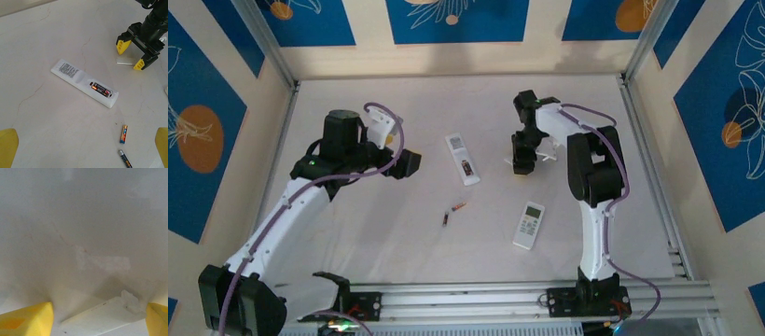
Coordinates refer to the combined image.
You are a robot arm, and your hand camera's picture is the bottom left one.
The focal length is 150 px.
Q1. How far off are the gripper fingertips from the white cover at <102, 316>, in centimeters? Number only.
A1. 0.5

